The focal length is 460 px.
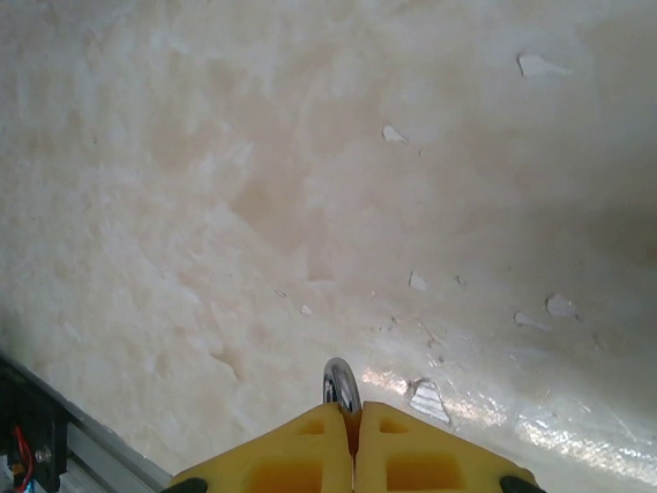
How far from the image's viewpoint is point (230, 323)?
0.227 meters

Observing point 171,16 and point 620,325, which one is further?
point 171,16

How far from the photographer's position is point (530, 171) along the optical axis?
0.136 meters

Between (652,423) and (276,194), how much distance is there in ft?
0.517

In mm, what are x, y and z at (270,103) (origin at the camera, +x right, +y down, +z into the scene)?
(-26, -64, 205)

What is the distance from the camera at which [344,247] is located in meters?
0.181

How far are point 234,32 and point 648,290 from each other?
200 millimetres

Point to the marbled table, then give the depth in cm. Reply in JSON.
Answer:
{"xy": [322, 149], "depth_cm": 18.7}

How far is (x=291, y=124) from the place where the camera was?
19.8 centimetres

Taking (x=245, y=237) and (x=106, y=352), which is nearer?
(x=245, y=237)

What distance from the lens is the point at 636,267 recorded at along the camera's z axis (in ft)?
0.390

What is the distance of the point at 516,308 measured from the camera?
139 millimetres

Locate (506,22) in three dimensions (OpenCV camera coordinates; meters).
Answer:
(0.055, -0.070, 0.140)

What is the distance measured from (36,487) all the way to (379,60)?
450mm

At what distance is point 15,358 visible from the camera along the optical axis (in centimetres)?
42.2

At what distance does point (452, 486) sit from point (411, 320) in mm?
99

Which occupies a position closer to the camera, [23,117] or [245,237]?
[245,237]

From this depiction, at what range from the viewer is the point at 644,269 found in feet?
0.387
